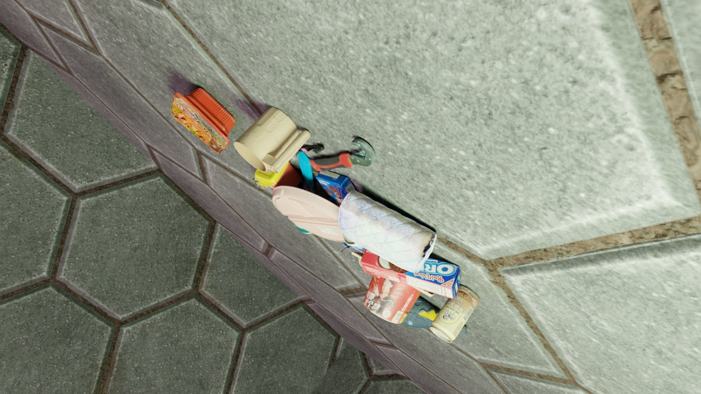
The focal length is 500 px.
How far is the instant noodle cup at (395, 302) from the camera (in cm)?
124.3
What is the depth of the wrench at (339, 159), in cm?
96.0
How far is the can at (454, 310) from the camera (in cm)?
108.6
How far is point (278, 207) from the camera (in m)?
1.319
